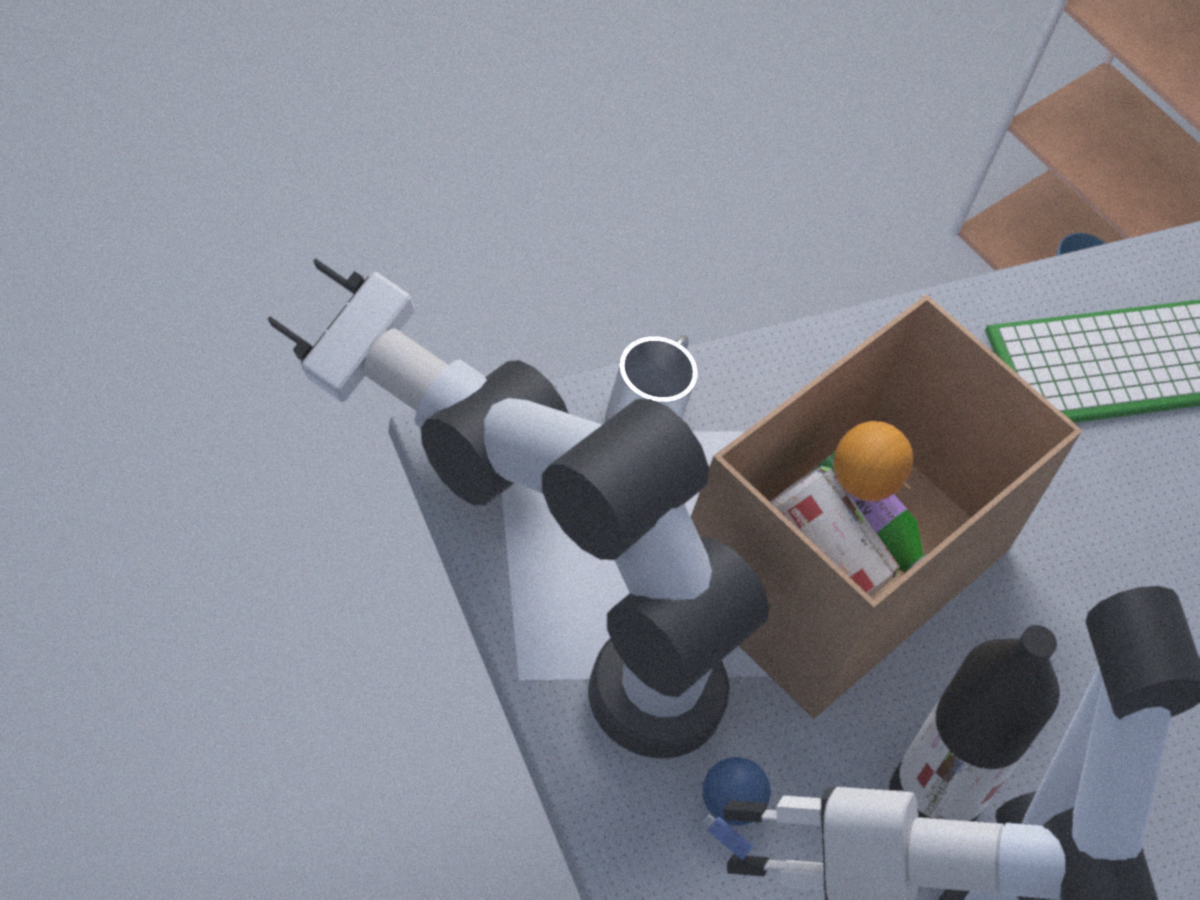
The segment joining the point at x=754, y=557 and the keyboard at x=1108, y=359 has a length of 0.58 metres.
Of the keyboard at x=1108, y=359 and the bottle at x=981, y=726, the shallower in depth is the bottle.
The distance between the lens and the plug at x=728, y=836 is 1.79 metres.
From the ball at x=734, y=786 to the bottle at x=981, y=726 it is 0.24 metres.
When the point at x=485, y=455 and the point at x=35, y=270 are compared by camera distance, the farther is the point at x=35, y=270.
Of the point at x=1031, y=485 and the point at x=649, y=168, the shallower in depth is the point at x=1031, y=485.
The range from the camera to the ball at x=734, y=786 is 2.06 metres.
